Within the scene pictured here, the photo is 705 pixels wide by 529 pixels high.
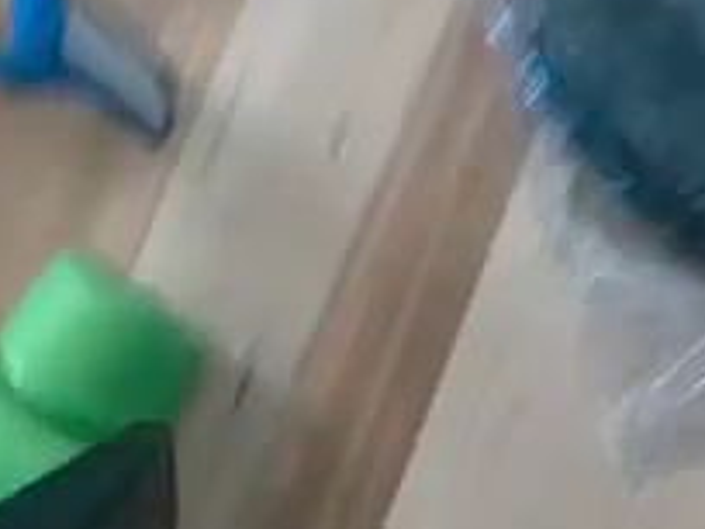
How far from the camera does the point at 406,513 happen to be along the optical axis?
0.482 ft

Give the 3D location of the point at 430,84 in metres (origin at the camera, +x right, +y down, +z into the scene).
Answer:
(0.011, -0.025, 0.155)

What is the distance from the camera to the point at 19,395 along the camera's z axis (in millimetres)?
135

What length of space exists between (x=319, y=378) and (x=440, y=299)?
19 millimetres

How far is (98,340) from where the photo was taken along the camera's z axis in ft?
0.434

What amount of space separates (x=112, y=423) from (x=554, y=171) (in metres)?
0.067

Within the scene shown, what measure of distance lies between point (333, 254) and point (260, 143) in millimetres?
19

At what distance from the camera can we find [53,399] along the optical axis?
13.3 centimetres

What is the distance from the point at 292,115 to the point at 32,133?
0.037 meters

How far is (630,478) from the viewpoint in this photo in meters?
0.145

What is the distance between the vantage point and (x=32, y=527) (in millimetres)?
81

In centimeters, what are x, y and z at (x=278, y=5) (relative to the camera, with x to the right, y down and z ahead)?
(-1.0, -3.6, 15.8)

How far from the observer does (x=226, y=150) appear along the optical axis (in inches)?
6.12

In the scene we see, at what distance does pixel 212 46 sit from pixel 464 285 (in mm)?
49

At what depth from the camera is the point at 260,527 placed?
14.8 cm

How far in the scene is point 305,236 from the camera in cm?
15.3

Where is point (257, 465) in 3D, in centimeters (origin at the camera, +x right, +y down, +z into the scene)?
(-1.3, 2.7, 14.9)
